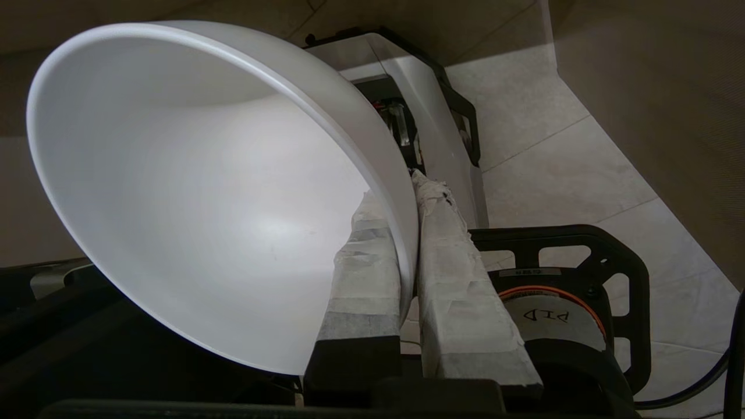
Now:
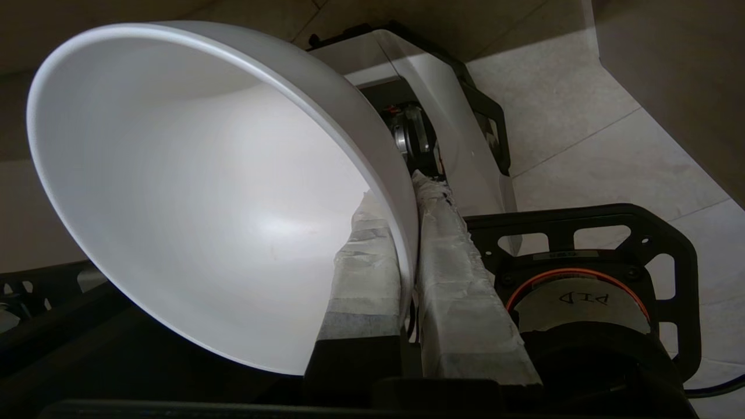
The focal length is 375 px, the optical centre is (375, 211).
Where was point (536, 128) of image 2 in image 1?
[503, 129]
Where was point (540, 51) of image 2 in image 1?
[508, 60]
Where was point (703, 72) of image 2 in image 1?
[625, 83]
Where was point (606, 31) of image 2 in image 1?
[562, 47]
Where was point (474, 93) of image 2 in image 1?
[451, 94]
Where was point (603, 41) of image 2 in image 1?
[560, 56]
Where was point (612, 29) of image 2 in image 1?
[567, 46]
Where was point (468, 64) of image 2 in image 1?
[446, 68]
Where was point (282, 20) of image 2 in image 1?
[279, 19]
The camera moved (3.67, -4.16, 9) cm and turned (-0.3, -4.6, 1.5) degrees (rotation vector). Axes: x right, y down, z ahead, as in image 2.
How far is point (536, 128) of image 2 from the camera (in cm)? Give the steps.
Same point in image 1: (503, 129)
Lens distortion: small
Corrected for the turn = (503, 129) rotated by (0.3, 4.6, -1.5) degrees = (535, 120)
Disparity in y = 120 − 128 = -8 px, too small to triangulate
Depth by eye ≈ 92.8 cm
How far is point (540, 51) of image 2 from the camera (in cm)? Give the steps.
Same point in image 1: (508, 60)
Lens distortion: small
Corrected for the turn = (508, 60) rotated by (0.3, 4.6, -1.5) degrees = (539, 49)
Disparity in y = 49 − 51 = -2 px, too small to triangulate
Depth by eye ≈ 82.7 cm
